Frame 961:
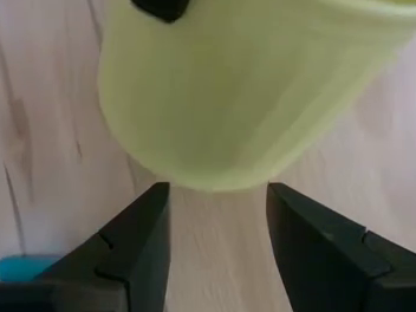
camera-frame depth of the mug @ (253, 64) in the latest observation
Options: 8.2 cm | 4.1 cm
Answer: 8.2 cm
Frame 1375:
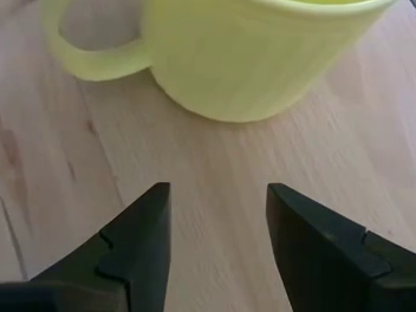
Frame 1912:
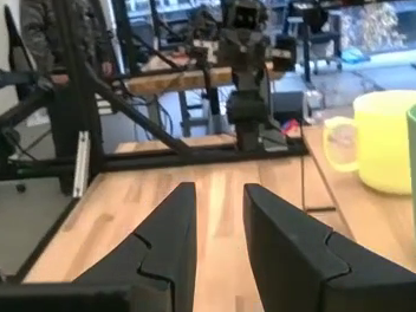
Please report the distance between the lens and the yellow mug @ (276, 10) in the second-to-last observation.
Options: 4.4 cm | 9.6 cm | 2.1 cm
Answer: 9.6 cm
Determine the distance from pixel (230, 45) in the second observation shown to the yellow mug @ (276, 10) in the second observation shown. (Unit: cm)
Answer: 2.2 cm
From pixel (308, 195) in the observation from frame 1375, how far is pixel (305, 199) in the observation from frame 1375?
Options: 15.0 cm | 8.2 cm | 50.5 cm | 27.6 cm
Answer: 8.2 cm
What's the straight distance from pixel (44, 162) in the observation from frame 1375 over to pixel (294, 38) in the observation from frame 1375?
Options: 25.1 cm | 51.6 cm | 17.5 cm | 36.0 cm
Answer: 25.1 cm
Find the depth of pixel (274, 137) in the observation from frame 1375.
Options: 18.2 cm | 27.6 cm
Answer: 18.2 cm
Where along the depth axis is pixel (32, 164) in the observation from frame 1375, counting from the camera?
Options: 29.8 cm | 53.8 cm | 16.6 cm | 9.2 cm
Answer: 29.8 cm
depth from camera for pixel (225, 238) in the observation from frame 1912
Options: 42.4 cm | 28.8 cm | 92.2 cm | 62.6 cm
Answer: 62.6 cm
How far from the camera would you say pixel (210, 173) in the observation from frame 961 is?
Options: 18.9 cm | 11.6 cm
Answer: 11.6 cm
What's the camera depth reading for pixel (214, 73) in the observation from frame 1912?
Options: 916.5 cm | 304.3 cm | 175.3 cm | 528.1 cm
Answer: 175.3 cm
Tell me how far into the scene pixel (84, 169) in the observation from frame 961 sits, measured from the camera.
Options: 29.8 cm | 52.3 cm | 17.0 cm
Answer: 29.8 cm
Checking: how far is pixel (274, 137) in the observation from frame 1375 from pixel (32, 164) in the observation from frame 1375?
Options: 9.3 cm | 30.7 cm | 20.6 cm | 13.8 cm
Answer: 20.6 cm
